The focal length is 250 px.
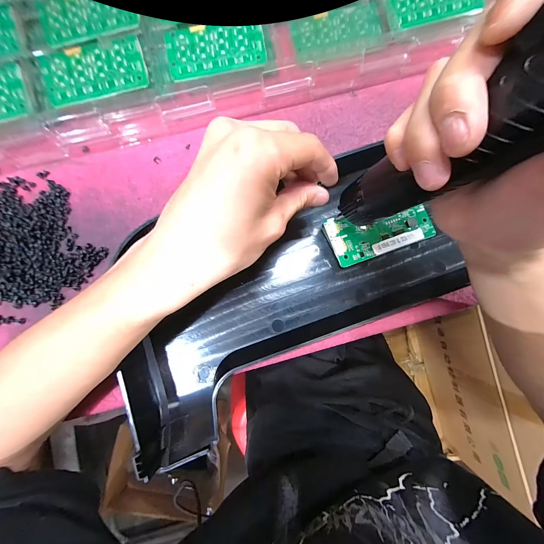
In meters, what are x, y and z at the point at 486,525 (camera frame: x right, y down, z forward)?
(0.181, 0.214, 0.213)

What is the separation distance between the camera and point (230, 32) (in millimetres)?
244

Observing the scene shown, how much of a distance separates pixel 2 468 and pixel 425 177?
0.31 m

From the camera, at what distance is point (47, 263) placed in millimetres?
232

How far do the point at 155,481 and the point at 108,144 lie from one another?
3.110 feet

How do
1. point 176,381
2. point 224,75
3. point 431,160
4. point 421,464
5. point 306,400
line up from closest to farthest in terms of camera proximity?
point 431,160
point 176,381
point 224,75
point 421,464
point 306,400

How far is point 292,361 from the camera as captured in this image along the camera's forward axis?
0.39 metres

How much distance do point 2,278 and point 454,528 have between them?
1.508 ft

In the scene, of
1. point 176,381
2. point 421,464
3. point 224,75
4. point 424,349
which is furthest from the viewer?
point 424,349

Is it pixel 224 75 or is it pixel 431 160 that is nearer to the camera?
pixel 431 160

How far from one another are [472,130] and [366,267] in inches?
6.17

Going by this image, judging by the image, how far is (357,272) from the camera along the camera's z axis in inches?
9.35

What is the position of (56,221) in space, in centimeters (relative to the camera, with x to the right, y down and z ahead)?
(-20.4, -4.8, 23.9)

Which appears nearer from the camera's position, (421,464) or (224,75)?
(224,75)

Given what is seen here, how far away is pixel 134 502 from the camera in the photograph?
0.75 m

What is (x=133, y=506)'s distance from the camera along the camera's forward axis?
0.74m

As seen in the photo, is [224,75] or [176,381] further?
[224,75]

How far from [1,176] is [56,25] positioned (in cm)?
15.8

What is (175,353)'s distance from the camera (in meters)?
0.23

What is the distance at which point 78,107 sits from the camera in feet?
0.77

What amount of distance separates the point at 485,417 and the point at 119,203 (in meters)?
0.78

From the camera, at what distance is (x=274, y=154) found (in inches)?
4.79

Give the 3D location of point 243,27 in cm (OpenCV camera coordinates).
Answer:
(-2.8, -23.5, 24.3)
